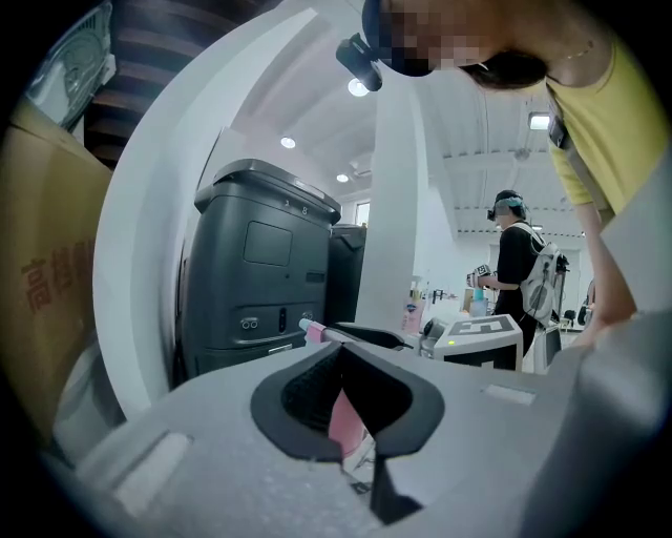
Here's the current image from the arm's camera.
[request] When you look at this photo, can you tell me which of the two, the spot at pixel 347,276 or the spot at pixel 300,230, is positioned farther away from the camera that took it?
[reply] The spot at pixel 347,276 is the more distant one.
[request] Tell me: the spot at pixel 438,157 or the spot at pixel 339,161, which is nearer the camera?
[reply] The spot at pixel 438,157, it seems.
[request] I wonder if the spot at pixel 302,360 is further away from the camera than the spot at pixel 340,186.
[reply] no
